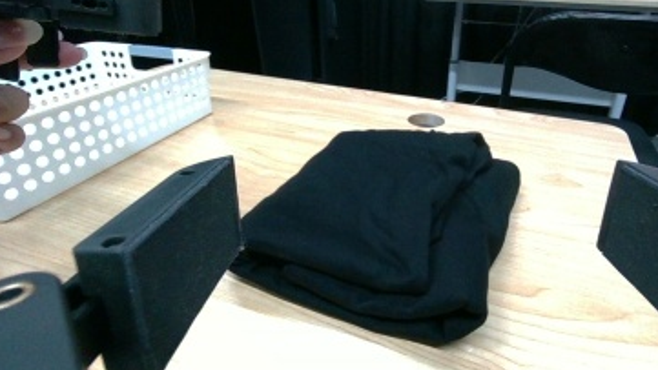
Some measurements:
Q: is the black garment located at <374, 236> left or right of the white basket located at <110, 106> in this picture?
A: right
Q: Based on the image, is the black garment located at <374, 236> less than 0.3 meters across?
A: Yep.
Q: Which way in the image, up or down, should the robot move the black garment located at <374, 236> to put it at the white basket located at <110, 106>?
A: up
